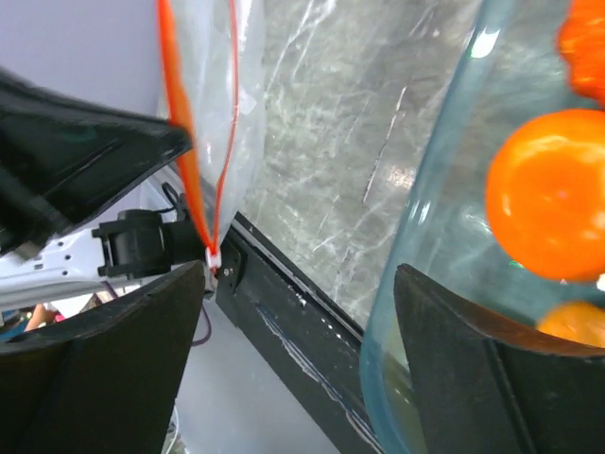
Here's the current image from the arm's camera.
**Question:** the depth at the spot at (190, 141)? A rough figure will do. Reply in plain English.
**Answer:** The spot at (190, 141) appears at a camera distance of 22 cm.

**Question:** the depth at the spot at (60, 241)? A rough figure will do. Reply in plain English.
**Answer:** The spot at (60, 241) appears at a camera distance of 43 cm.

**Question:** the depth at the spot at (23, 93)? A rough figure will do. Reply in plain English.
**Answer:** The spot at (23, 93) appears at a camera distance of 18 cm.

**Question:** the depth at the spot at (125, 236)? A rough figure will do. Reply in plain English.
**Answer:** The spot at (125, 236) appears at a camera distance of 45 cm.

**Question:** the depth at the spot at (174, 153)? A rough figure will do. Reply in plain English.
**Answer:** The spot at (174, 153) appears at a camera distance of 21 cm.

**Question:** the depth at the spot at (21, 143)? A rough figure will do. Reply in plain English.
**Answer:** The spot at (21, 143) appears at a camera distance of 18 cm.

